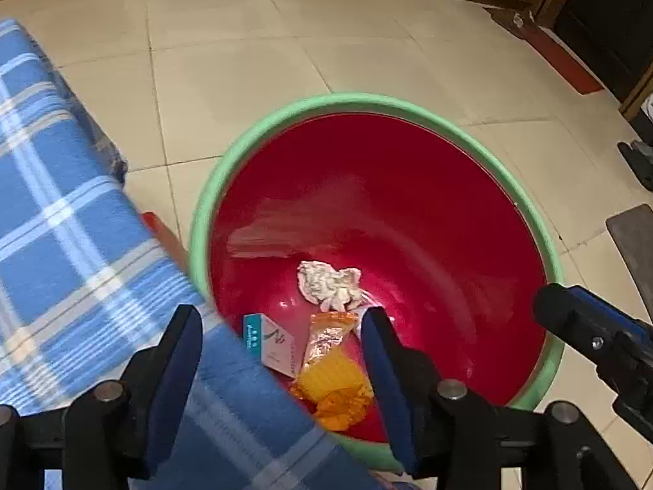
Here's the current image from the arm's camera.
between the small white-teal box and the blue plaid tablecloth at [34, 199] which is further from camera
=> the small white-teal box
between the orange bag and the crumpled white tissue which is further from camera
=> the crumpled white tissue
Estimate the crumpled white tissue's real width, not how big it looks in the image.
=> about 2.7 in
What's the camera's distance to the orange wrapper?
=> about 15.9 in
